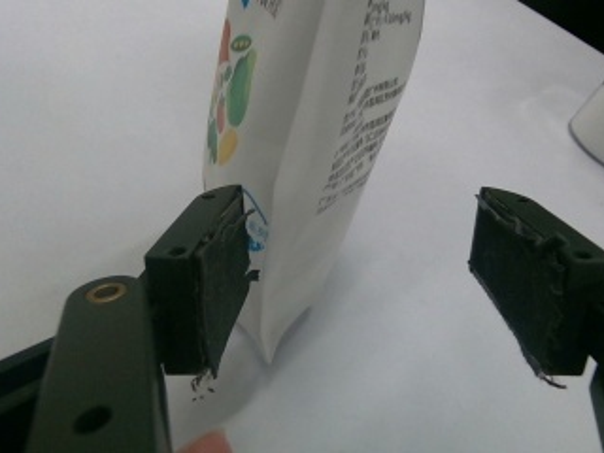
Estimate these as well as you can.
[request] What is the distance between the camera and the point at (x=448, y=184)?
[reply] roughly 23 cm
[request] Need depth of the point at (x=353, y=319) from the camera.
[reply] roughly 16 cm
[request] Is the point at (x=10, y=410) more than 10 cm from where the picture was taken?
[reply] no
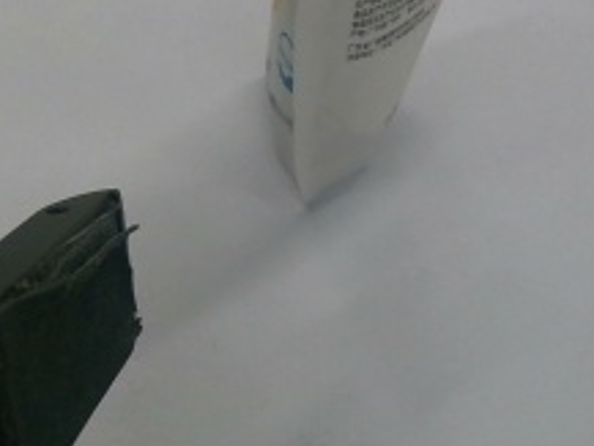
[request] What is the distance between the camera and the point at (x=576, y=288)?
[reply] roughly 19 cm
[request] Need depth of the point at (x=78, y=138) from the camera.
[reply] roughly 21 cm
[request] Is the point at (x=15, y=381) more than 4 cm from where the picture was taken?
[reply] yes
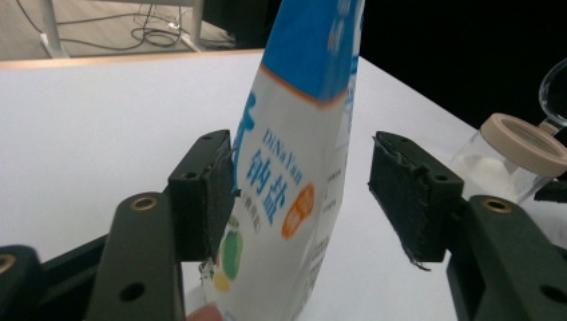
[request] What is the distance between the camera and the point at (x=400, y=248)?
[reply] roughly 25 cm
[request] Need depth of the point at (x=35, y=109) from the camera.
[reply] roughly 24 cm
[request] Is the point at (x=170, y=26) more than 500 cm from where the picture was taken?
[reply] no
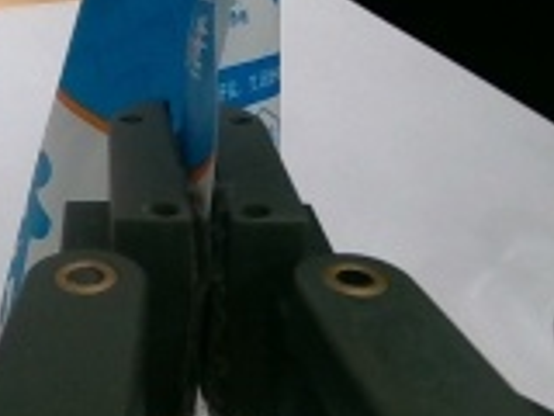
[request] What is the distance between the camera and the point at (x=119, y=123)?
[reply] roughly 11 cm
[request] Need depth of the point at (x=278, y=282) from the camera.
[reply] roughly 9 cm
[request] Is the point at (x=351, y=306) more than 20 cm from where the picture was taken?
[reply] no
